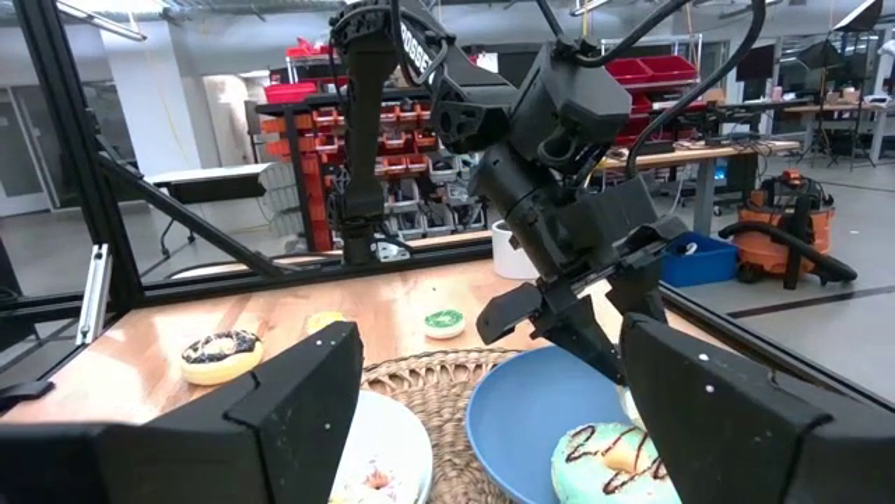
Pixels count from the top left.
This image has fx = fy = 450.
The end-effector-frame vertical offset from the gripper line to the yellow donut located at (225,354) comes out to 20 centimetres down.
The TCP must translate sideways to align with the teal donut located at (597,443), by 8 centimetres to the right.
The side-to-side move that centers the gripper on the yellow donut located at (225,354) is 24 centimetres to the left.
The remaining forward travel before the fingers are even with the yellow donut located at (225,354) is 30 centimetres.
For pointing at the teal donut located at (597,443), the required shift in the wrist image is down.
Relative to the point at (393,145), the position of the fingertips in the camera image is lower.
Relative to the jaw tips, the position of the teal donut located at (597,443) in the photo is lower.
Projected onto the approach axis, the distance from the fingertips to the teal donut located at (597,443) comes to 13 centimetres.
